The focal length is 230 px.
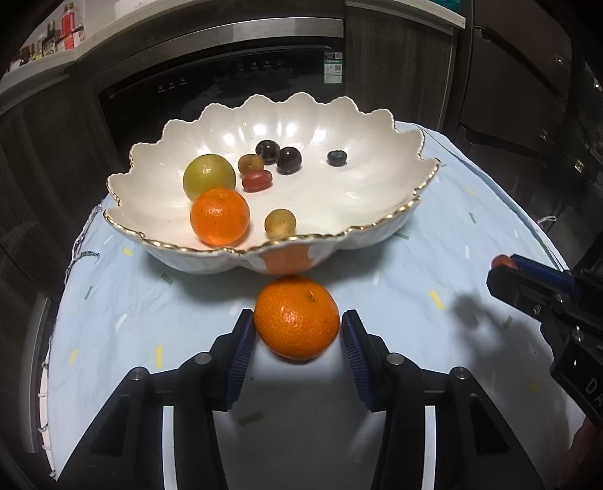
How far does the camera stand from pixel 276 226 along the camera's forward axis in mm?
159

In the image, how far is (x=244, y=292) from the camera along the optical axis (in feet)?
0.490

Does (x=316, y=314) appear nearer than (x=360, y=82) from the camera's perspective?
Yes

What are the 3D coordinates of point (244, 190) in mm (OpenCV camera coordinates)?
(-53, -65, 213)

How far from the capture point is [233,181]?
0.185m

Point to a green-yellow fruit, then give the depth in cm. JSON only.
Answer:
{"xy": [209, 176], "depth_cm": 16.7}

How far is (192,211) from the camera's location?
0.149 m

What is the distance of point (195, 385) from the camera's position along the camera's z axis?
2.47 inches

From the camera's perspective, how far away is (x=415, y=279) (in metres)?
0.150

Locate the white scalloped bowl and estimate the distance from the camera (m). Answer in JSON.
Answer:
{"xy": [377, 127], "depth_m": 0.214}

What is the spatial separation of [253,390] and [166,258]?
84 mm

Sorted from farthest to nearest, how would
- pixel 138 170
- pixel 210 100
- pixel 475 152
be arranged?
pixel 475 152
pixel 210 100
pixel 138 170

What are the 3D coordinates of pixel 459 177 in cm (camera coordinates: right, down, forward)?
(21.0, -10.4, 23.3)

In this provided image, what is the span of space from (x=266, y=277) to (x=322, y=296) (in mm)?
55

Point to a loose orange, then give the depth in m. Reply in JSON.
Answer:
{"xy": [296, 316], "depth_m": 0.102}

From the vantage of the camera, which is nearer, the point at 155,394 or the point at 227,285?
the point at 155,394

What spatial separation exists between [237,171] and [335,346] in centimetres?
20.5

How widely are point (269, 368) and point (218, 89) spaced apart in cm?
52.8

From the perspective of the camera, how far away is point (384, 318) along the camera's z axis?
134 mm

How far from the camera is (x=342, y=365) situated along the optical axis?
4.64 inches
